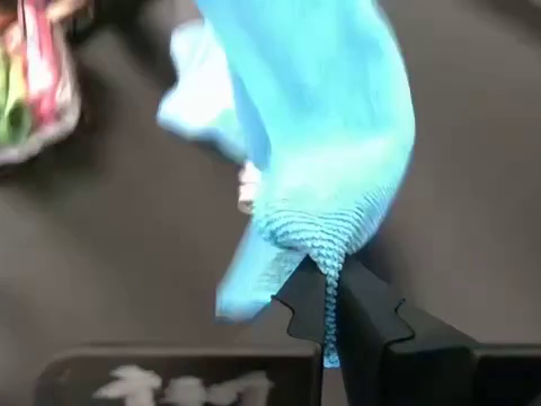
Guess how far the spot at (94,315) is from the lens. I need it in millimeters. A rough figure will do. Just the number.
353
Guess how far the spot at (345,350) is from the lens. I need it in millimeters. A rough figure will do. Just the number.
83
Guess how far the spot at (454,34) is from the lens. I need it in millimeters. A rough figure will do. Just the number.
372
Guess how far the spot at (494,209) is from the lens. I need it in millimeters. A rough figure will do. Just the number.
277
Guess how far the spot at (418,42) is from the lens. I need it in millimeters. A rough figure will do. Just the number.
382
